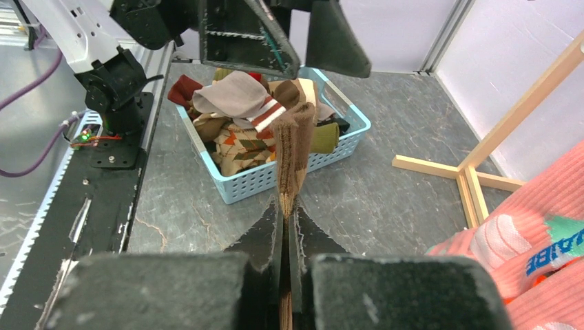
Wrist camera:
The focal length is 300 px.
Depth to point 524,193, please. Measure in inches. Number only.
9.4
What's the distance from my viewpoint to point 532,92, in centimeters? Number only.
42.6
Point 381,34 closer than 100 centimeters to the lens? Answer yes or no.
Yes
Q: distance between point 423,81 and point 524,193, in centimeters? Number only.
64.2
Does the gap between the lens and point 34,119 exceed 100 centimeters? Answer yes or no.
No
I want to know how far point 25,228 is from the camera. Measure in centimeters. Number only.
41.4
